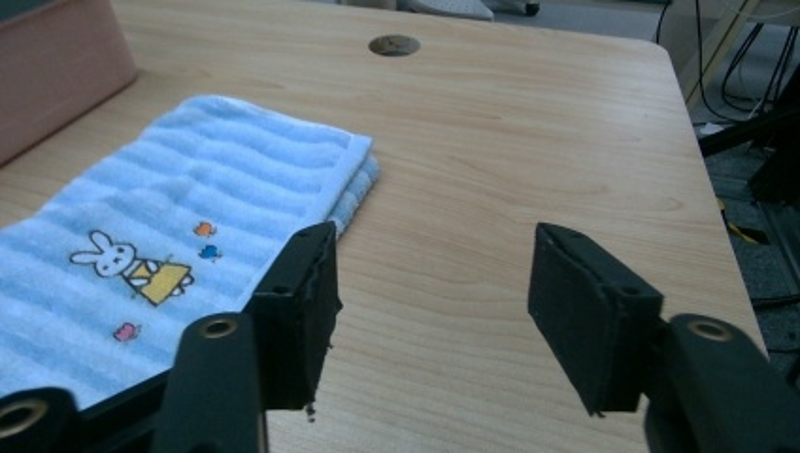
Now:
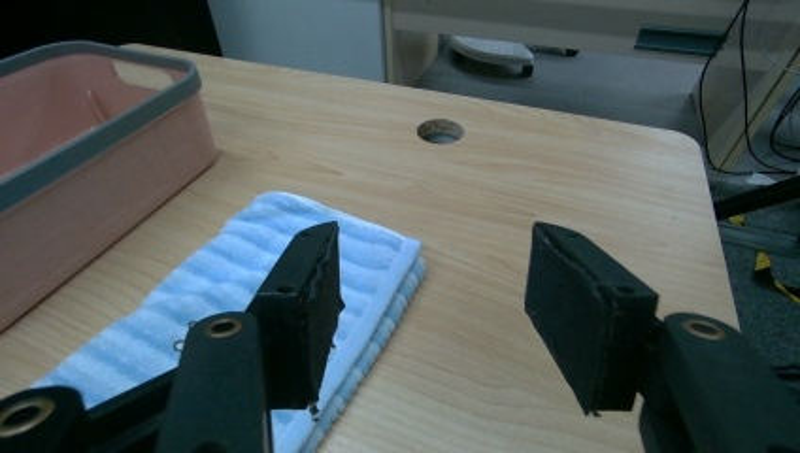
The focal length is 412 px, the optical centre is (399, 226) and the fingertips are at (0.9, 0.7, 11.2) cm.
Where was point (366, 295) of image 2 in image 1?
[308, 194]
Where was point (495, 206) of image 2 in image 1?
[455, 111]
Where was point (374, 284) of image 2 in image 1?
[318, 182]
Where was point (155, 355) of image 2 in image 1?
[43, 268]
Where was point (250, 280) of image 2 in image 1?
[167, 183]
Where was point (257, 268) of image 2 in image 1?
[179, 174]
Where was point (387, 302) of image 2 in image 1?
[333, 200]
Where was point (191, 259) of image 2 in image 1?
[97, 167]
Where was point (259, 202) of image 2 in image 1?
[183, 107]
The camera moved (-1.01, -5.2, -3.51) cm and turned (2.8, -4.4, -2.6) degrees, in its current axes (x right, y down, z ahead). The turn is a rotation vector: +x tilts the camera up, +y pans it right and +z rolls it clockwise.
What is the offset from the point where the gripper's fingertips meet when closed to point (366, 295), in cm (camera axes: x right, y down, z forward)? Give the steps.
In image 1: (308, 194)
Lens distortion: small
Without the rotation = (308, 194) rotated by (-2.8, 4.4, 2.6) degrees = (342, 211)
Disparity in y = 211 - 295 = -84 px
Pixels from centre = 211 - 226 = -15 px
Depth = (focal length * move down - pixels from centre * move ahead) / disparity = (412 * (-5.2) - (-15) * (-3.51)) / (-84) = (-2142.4 - 52.65) / (-84) = -2195.05 / (-84) = 26.1 cm
Right of the camera = (x - centre x) * depth / focal length = (366 - 399) * 26.1 / 412 = -2.1 cm
Down from the camera = (y - centre y) * depth / focal length = (295 - 226) * 26.1 / 412 = 4.4 cm
From the fingertips = (right, down, depth) - fingertips = (-2.1, 4.4, 26.1) - (0.9, 0.7, 11.2) = (-3.0, 3.7, 14.9) cm
Would the fingertips close on that exact spot? no
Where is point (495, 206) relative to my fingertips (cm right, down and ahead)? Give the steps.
In image 1: (455, 111)
Lens distortion: small
Without the rotation = (455, 111) rotated by (-2.8, 4.4, 2.6) degrees = (491, 134)
Disparity in y = 134 - 206 = -72 px
Pixels from centre = 134 - 226 = -92 px
Depth = (focal length * move down - pixels from centre * move ahead) / disparity = (412 * (-5.2) - (-92) * (-3.51)) / (-72) = (-2142.4 - 322.92) / (-72) = -2465.32 / (-72) = 34.2 cm
Right of the camera = (x - centre x) * depth / focal length = (495 - 399) * 34.2 / 412 = 8.0 cm
Down from the camera = (y - centre y) * depth / focal length = (206 - 226) * 34.2 / 412 = -1.7 cm
From the fingertips = (right, down, depth) - fingertips = (8.0, -1.7, 34.2) - (0.9, 0.7, 11.2) = (7.1, -2.4, 23.0) cm
Would the fingertips close on that exact spot? no
